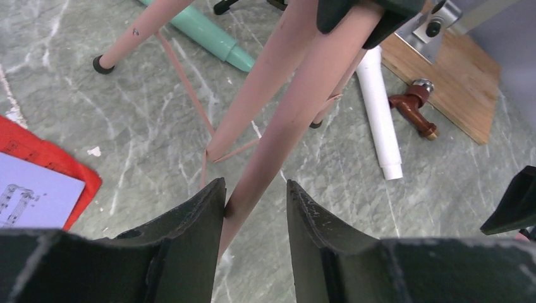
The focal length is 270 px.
Query: For someone behind the camera facing the same way, is the white page at column 40, row 192 on their left-hand side?
Result: yes
Query: Suppose someone nudged the white page at column 40, row 192 farther from the gripper. In the camera's view, would it shift left or right?
Result: left
